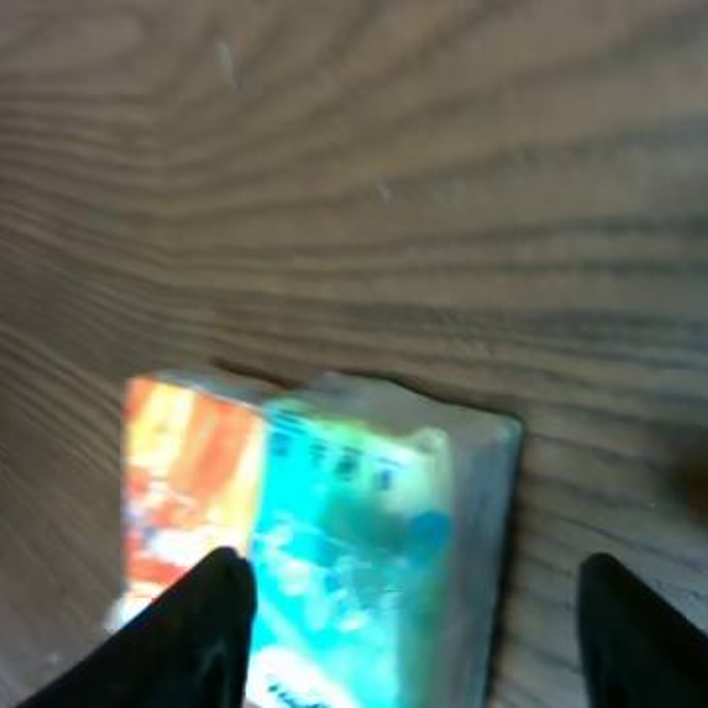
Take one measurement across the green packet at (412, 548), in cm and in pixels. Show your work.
Real span ~ 5.0 cm
Edges: (253, 536), (500, 556)
Span in pixels = sqrt((500 - 253)**2 + (556 - 536)**2) = 248 px
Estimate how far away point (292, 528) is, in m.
0.123
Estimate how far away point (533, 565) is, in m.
0.128
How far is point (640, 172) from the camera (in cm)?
11.1
